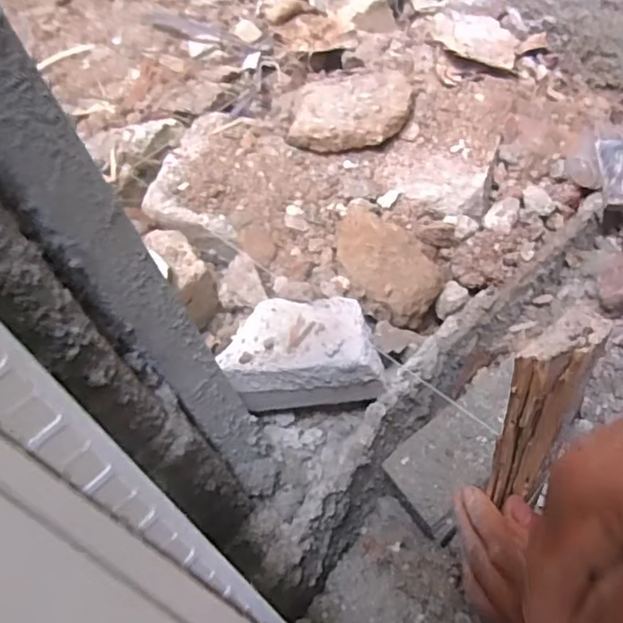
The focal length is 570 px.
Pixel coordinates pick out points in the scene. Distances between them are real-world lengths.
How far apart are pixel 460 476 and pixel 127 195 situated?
494 millimetres

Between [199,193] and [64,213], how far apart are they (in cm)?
38.5

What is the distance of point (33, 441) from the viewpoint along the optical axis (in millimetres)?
202

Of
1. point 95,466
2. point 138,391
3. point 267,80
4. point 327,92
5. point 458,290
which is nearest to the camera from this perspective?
point 95,466

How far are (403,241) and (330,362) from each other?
17.1 cm

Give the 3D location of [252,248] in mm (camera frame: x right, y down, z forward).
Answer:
(-61, -73, 663)

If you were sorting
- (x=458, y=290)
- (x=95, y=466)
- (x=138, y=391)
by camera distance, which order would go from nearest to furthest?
(x=95, y=466), (x=138, y=391), (x=458, y=290)

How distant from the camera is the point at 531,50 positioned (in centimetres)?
79.6

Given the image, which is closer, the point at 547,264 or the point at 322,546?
the point at 322,546

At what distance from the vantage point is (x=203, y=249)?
28.59 inches

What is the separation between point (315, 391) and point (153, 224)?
0.930ft

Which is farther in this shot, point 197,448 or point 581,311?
point 197,448

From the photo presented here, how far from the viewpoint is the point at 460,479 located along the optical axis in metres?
0.501

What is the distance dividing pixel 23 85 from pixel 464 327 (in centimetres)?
43.8

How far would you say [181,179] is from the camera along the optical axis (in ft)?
2.324

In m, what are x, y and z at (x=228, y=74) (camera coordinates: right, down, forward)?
(-0.115, -0.348, 0.855)

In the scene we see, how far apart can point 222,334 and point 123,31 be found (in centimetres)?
61.7

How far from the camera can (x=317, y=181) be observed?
2.238 ft

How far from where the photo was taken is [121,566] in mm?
202

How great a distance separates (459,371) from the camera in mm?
606

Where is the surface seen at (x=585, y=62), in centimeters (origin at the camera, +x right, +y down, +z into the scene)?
(40.1, -36.6, 76.9)

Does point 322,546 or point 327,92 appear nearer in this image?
point 322,546

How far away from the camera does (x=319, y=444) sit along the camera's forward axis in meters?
0.591
